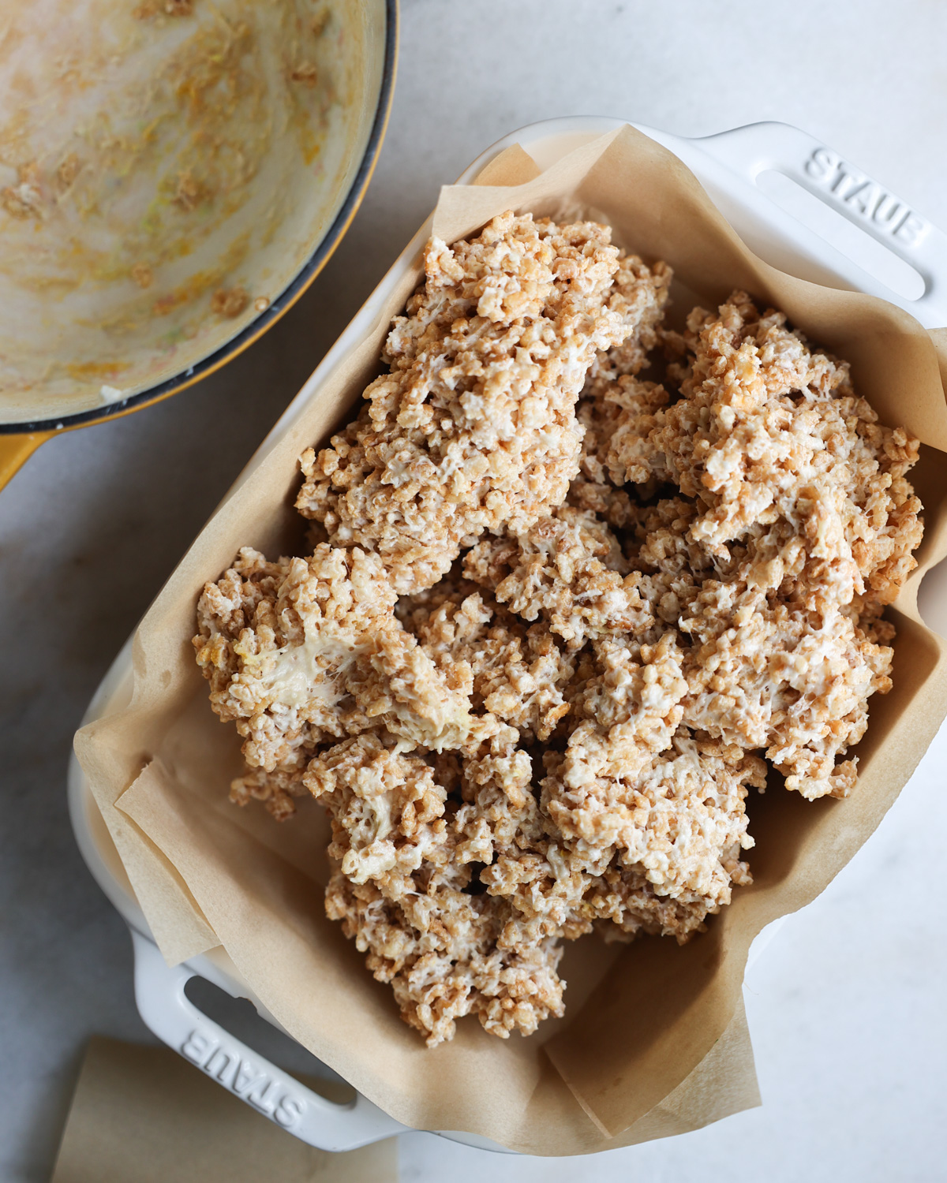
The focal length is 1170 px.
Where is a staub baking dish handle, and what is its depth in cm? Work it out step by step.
Location: (248, 1064)
Opposite edges: (136, 981), (366, 1144)
Size in pixels = sqrt((366 - 136)**2 + (1144 - 981)**2) = 282 px
Physical size ~ 10.3 cm
Depth = focal length * physical size / size in pixels = 1170 * 10.3 / 282 = 42.7 cm
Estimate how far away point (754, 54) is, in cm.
48.6
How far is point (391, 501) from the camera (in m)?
0.387
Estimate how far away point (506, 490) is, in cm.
38.6
